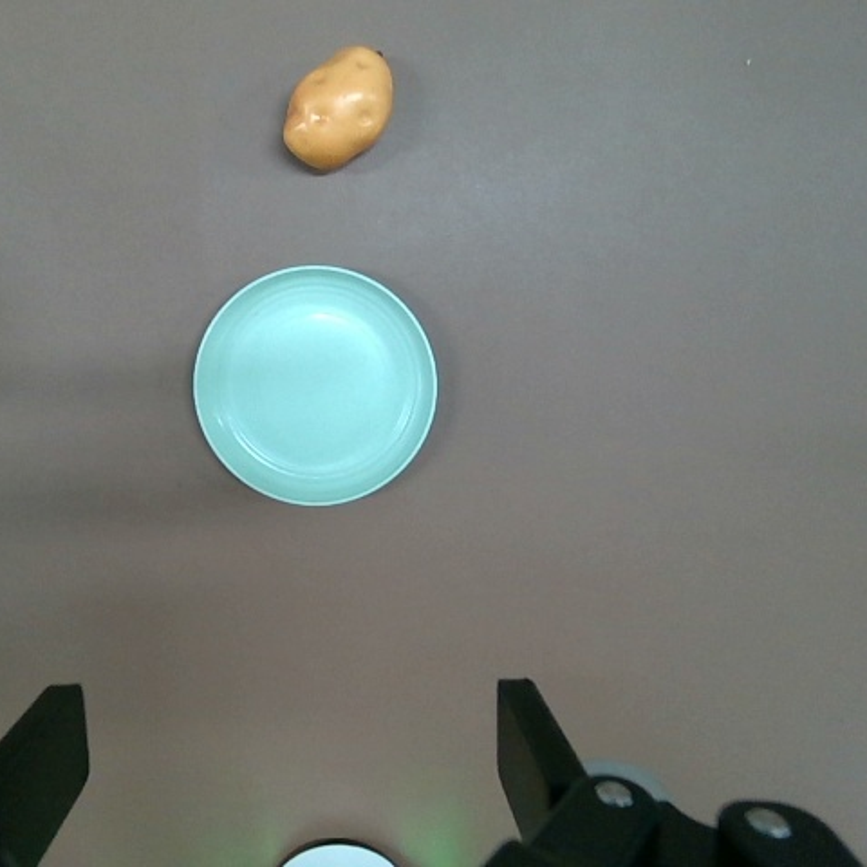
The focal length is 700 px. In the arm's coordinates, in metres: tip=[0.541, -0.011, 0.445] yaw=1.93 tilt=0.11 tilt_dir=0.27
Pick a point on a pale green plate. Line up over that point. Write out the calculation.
Pale green plate: at (315, 383)
Where the gripper would land: (337, 376)
Gap right in the image ≈ -0.019 m
Gap up in the image ≈ -0.005 m
Image right, in the arm's axes = (cos(yaw), sin(yaw)) = (cos(1.93), sin(1.93)) = (-0.352, 0.936)
Image up, in the arm's axes = (-sin(yaw), cos(yaw)) = (-0.936, -0.352)
Move = gap right × image right + gap up × image up = -0.019 × (-0.352, 0.936) + (-0.005) × (-0.936, -0.352) = (0.011, -0.016) m
New position = tip + move = (0.541, -0.011) + (0.011, -0.016) = (0.552, -0.027) m
Distance to move = √(0.011² + (-0.016)²) = 0.019 m
Already lined up (within 0.02 m)? 0.019 < 0.02, so yes
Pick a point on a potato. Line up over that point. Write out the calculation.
Potato: at (338, 111)
Where the gripper would land: (337, 376)
Gap right in the image ≈ 0.005 m
Gap up in the image ≈ 0.196 m
Image right, in the arm's axes = (cos(yaw), sin(yaw)) = (cos(1.93), sin(1.93)) = (-0.352, 0.936)
Image up, in the arm's axes = (-sin(yaw), cos(yaw)) = (-0.936, -0.352)
Move = gap right × image right + gap up × image up = 0.005 × (-0.352, 0.936) + 0.196 × (-0.936, -0.352) = (-0.185, -0.064) m
New position = tip + move = (0.541, -0.011) + (-0.185, -0.064) = (0.356, -0.075) m
Distance to move = √((-0.185)² + (-0.064)²) = 0.196 m
Already lined up (within 0.02 m)? 0.196 ≥ 0.02, so no
